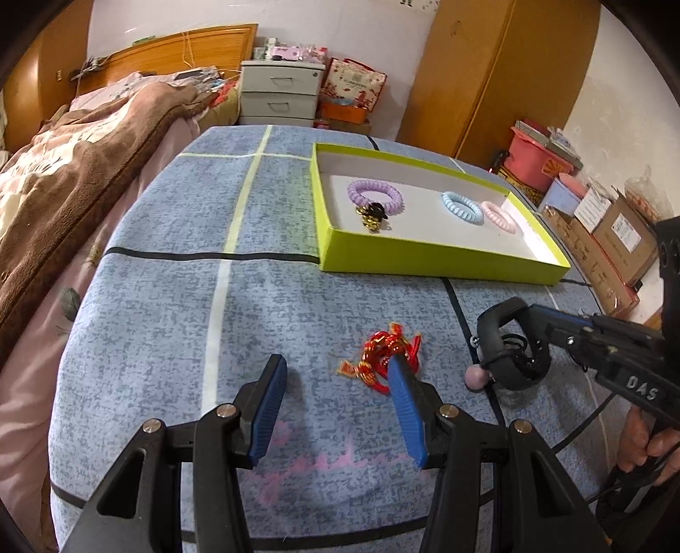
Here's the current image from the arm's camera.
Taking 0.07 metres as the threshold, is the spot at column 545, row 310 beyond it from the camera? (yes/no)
yes
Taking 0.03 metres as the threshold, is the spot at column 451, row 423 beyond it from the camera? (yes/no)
yes
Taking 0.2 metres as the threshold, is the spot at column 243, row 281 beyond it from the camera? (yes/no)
no
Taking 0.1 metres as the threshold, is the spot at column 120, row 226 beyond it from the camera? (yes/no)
yes
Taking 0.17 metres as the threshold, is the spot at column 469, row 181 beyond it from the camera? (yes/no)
yes
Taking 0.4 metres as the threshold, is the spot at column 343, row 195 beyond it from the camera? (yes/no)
no
